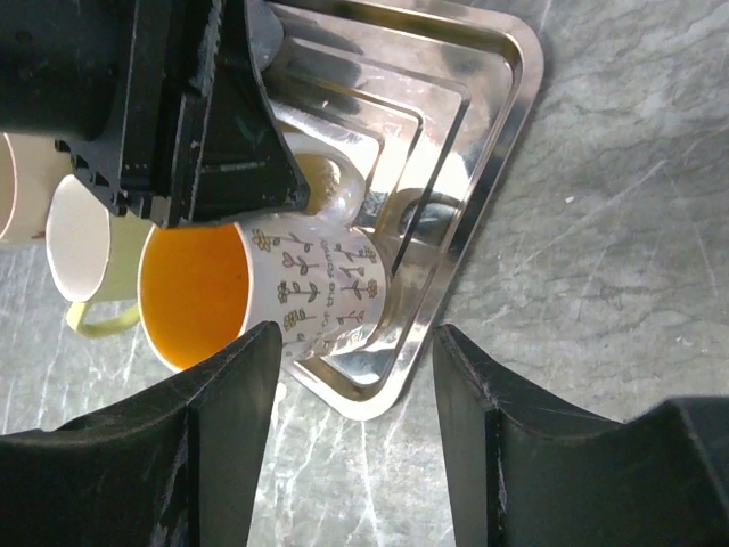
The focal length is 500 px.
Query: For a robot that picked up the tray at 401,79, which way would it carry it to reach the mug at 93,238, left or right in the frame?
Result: Left.
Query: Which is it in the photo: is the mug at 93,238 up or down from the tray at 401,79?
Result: Down.
